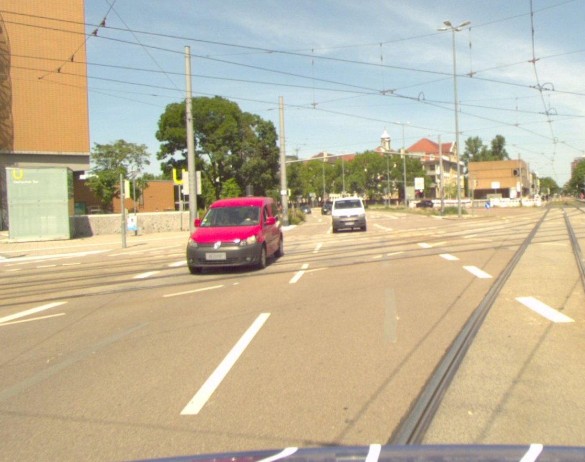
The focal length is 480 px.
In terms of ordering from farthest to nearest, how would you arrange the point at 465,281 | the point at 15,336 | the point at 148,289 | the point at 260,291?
1. the point at 148,289
2. the point at 260,291
3. the point at 465,281
4. the point at 15,336

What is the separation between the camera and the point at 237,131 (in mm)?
75925

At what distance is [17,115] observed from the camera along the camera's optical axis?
5119cm

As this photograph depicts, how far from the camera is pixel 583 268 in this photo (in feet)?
30.7

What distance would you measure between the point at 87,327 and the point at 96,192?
48220 mm

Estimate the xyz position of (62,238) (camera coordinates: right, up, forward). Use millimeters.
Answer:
(-12493, -340, 29895)

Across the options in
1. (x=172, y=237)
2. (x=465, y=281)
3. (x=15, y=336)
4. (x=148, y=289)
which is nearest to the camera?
(x=15, y=336)

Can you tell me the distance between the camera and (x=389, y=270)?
11324 mm

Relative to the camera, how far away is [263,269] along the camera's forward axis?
11819 mm

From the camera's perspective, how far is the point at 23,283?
42.5 ft

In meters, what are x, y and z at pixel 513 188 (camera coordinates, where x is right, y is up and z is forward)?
(33.30, 6.31, 65.87)

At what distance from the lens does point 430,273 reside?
32.3 ft

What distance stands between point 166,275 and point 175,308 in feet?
14.8

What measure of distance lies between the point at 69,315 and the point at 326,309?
429cm

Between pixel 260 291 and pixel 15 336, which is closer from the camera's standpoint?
pixel 15 336

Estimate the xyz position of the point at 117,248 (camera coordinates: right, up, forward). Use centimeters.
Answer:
(-780, -76, 2436)

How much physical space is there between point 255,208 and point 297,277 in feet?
8.35

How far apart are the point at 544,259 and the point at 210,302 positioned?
7.87 metres

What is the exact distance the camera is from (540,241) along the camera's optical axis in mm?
14637

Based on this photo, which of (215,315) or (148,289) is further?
(148,289)

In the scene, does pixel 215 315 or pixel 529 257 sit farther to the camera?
pixel 529 257

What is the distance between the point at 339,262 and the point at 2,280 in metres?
8.68

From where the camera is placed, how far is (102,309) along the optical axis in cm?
877
